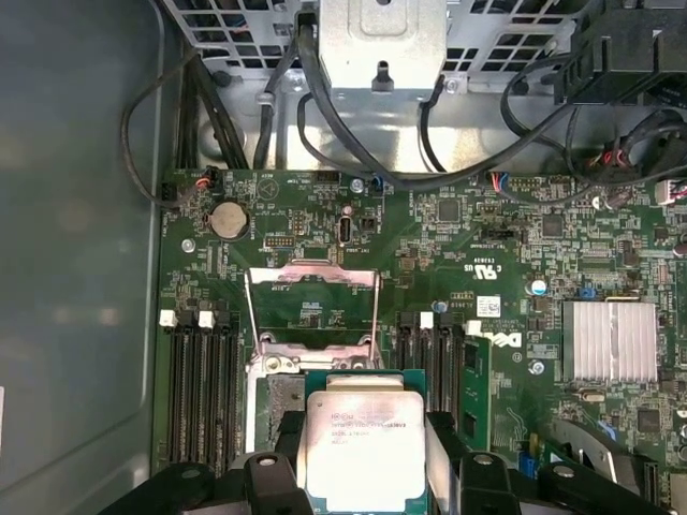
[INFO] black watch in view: N
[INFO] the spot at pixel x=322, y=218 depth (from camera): 240 mm
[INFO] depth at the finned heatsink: 223 mm
